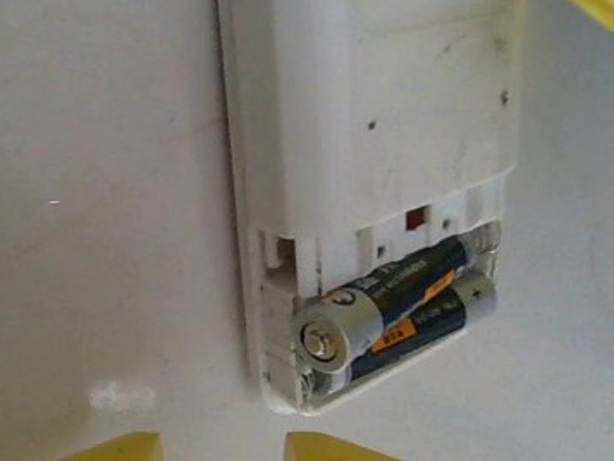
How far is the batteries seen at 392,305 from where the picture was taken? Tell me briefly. Roughly 10.6cm.
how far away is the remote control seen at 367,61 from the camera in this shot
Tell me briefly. Somewhere near 9.0cm.
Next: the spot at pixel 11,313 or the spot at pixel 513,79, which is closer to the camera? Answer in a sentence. The spot at pixel 11,313 is in front.
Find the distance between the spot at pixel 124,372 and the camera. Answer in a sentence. Its depth is about 9.8cm.
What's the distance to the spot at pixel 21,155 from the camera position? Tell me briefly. 7.9cm, roughly.
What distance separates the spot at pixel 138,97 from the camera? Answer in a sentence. The spot at pixel 138,97 sits about 8.8cm away.
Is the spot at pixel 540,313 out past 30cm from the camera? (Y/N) N.
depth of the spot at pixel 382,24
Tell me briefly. Somewhere near 9.0cm.
